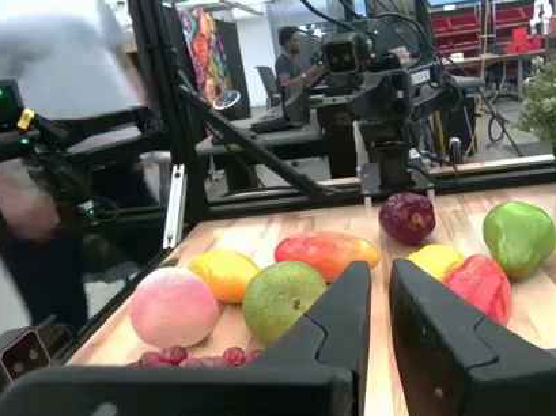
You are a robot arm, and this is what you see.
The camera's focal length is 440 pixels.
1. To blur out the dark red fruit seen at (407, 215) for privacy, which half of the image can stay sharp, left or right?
left
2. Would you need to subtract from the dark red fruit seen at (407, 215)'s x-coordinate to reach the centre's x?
yes
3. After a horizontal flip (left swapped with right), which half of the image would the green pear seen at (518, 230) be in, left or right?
left
